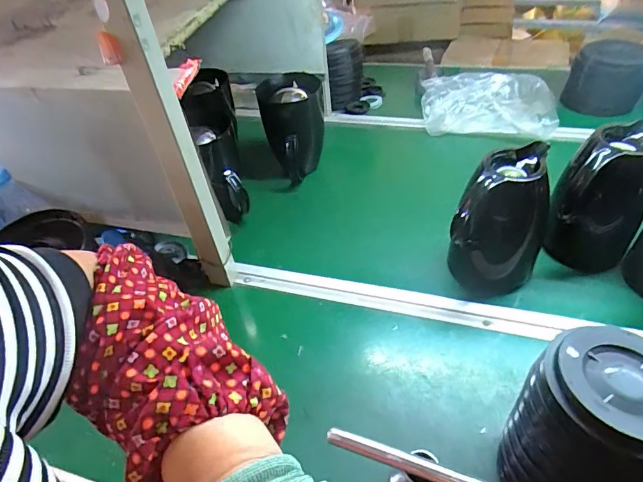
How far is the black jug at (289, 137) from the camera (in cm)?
88.7
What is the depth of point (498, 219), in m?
0.57
